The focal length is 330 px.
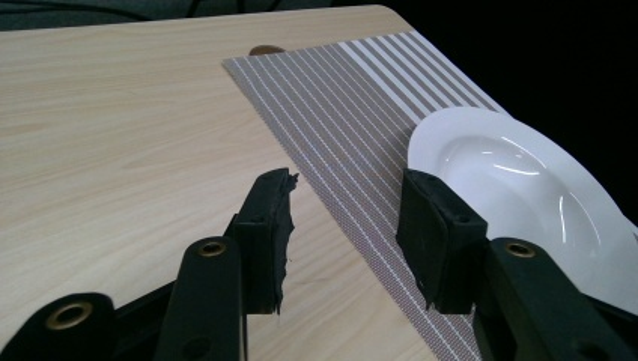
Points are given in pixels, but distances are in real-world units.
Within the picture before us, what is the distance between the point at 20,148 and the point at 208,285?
0.813 ft

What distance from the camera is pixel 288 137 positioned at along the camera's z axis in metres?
0.290

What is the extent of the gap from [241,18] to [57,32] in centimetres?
17.7

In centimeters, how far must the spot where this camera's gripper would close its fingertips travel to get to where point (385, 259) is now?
14.9

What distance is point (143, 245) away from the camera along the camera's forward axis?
205mm

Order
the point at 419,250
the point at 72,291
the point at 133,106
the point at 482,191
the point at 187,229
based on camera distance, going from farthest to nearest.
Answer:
1. the point at 482,191
2. the point at 133,106
3. the point at 187,229
4. the point at 72,291
5. the point at 419,250

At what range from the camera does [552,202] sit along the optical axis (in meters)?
0.314

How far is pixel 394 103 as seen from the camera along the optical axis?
14.27 inches

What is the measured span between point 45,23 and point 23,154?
1.360 metres

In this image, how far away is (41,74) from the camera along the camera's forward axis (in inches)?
10.21

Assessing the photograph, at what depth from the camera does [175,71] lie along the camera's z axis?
11.86 inches

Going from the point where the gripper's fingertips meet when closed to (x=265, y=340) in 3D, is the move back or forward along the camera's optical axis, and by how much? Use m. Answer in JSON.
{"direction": "forward", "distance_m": 0.081}

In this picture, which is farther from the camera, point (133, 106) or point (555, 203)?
point (555, 203)

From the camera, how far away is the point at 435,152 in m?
0.287

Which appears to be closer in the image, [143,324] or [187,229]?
[143,324]

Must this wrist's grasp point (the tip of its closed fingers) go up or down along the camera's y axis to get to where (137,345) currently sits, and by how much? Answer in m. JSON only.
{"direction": "down", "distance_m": 0.023}

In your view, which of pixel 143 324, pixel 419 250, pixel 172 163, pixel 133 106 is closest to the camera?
pixel 143 324

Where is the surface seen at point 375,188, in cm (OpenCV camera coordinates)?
(4.9, 0.7, 28.3)

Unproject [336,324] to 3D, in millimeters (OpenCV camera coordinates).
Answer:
(11, 93, 211)

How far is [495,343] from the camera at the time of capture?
6.7cm

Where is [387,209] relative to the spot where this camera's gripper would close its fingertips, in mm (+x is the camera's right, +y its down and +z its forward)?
(47, 17, 160)

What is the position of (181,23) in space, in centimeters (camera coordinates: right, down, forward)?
(-14.6, -16.7, 34.5)

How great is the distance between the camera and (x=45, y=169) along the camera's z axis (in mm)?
217

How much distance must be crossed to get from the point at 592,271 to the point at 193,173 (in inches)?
13.05

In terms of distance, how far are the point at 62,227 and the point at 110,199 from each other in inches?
1.20

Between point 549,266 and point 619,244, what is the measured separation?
0.303m

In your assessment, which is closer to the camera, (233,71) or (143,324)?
(143,324)
